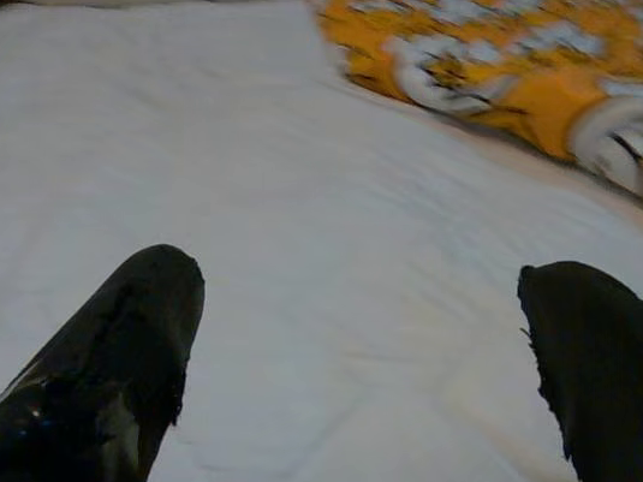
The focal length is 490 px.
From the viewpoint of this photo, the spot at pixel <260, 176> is 51.1 cm away.
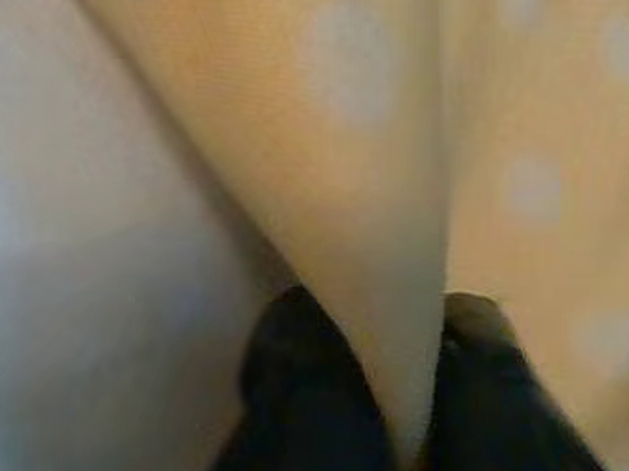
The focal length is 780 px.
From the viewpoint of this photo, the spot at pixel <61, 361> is 8.3 cm away.
